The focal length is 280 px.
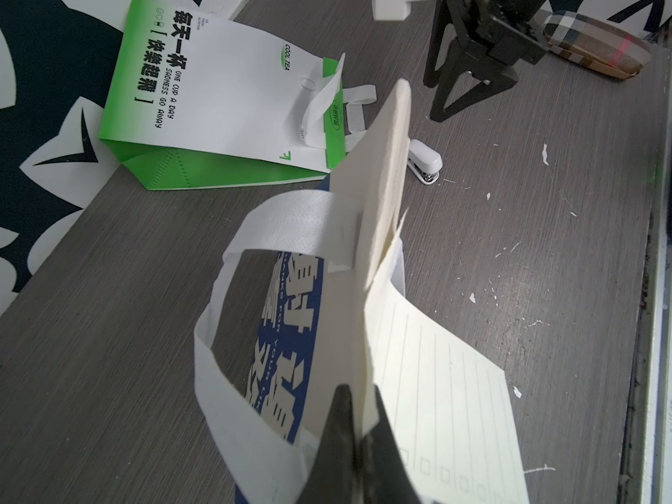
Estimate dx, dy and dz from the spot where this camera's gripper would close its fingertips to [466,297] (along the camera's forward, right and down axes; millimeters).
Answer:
(244, 156, 4)

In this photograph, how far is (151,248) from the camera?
0.38 metres

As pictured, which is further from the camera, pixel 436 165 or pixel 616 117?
pixel 616 117

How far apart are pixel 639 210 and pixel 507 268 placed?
0.696 ft

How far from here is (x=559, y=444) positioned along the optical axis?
295 millimetres

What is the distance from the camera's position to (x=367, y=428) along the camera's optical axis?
0.07 m

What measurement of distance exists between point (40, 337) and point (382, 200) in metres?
0.45

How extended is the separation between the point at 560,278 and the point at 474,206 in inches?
5.26

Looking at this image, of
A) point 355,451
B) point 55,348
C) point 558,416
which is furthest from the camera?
point 55,348

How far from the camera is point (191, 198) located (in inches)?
15.48

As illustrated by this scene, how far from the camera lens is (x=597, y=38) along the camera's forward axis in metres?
0.41

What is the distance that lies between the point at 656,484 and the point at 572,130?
0.42 meters

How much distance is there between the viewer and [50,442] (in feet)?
1.05

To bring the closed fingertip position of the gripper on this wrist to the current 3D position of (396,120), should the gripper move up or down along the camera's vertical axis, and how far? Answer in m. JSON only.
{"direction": "up", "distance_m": 0.089}

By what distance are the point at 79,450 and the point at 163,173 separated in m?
0.29

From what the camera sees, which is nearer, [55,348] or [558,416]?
[558,416]

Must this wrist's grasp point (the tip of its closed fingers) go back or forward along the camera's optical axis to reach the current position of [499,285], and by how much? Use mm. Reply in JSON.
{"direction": "forward", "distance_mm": 246}

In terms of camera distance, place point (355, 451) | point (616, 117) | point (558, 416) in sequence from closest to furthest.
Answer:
point (355, 451)
point (558, 416)
point (616, 117)

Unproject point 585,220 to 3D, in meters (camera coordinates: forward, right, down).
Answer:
(0.360, 0.338, -0.040)

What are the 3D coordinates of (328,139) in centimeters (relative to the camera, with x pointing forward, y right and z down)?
(38.2, -0.9, -14.5)

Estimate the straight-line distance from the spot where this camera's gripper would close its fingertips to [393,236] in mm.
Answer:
55

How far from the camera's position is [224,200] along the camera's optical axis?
39.0 centimetres

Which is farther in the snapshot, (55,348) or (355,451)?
(55,348)

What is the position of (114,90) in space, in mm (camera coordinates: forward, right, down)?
(308, -234, -161)

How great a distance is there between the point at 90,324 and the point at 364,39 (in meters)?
0.55

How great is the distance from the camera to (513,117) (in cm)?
40.8

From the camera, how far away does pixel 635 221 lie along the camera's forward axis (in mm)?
357
